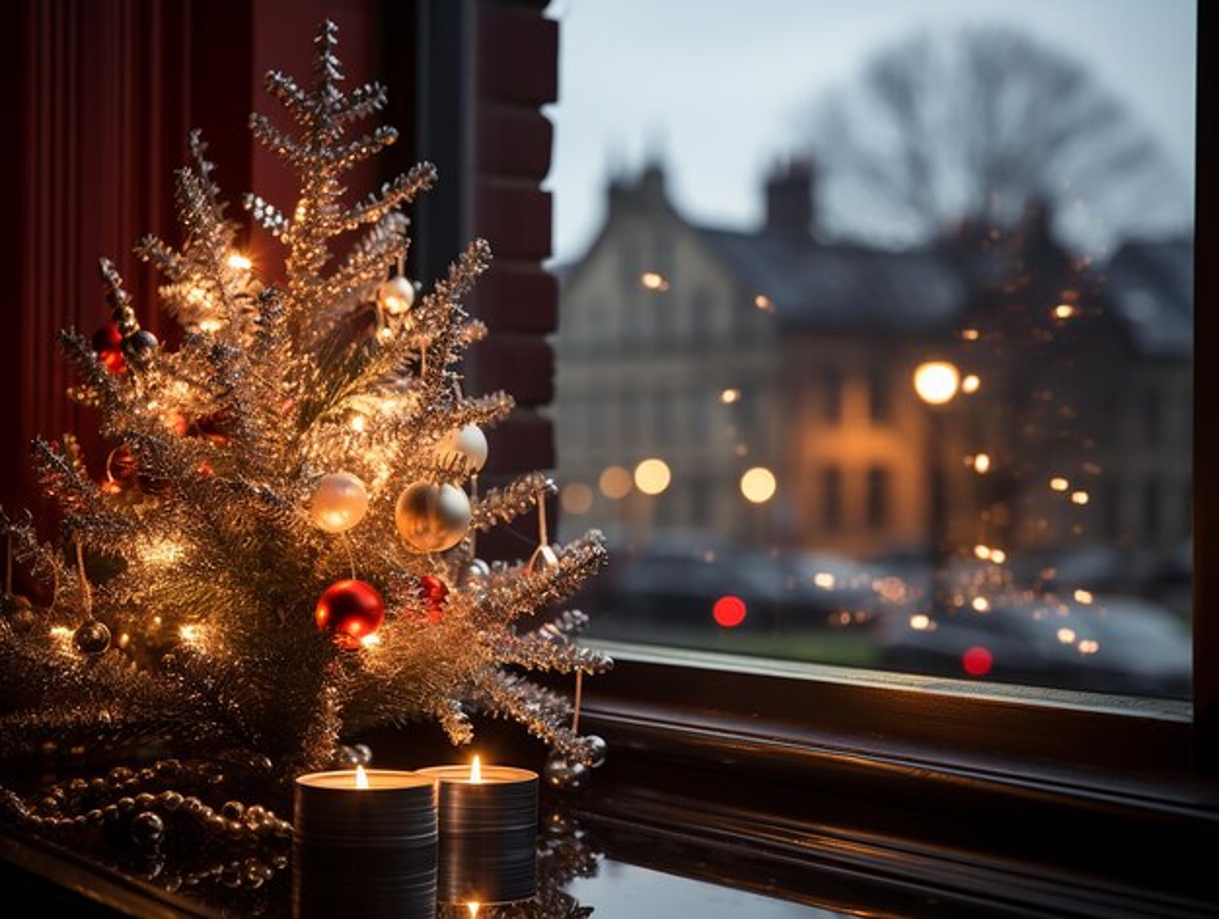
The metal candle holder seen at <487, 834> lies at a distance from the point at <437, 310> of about 0.32 metres.
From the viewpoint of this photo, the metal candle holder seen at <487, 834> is 1.25 metres away.
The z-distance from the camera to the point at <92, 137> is 1.68 metres.
